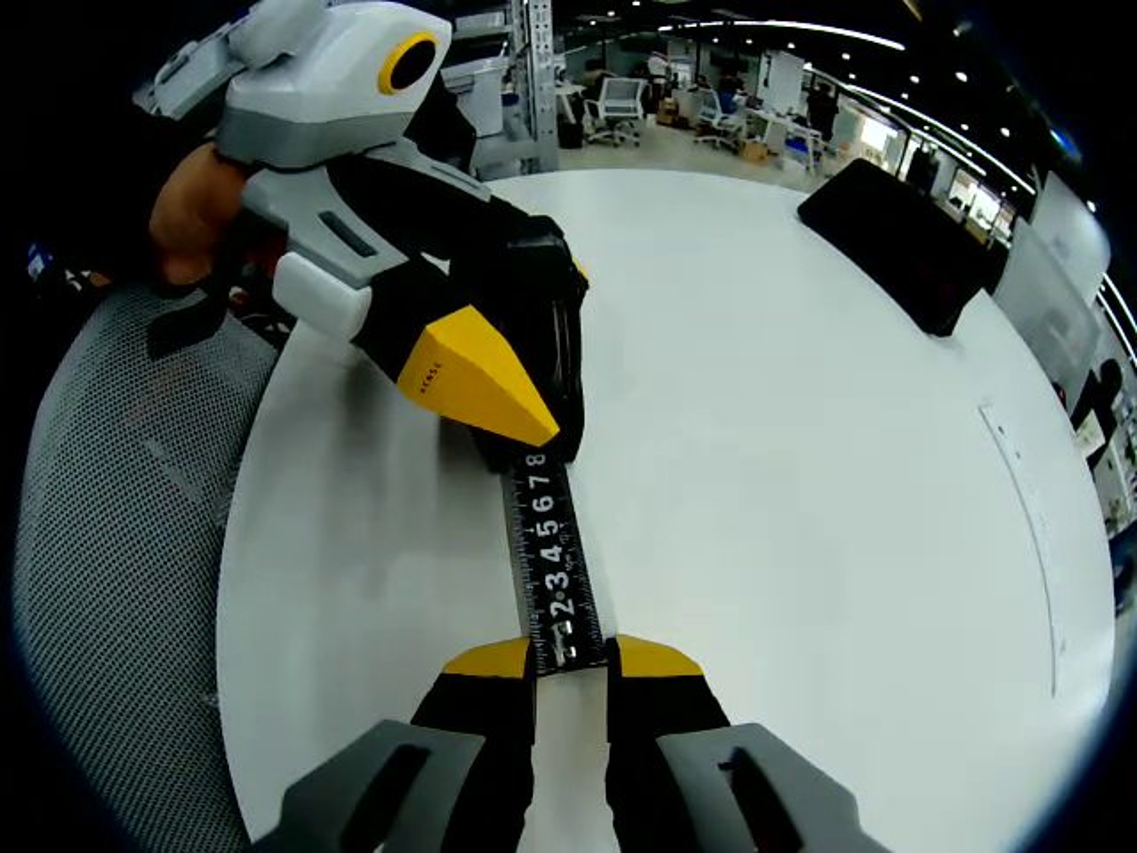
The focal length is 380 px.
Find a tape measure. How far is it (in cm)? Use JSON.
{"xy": [546, 550], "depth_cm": 12.0}
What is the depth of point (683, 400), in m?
0.18
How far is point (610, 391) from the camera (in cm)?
19.0
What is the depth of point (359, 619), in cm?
13.2
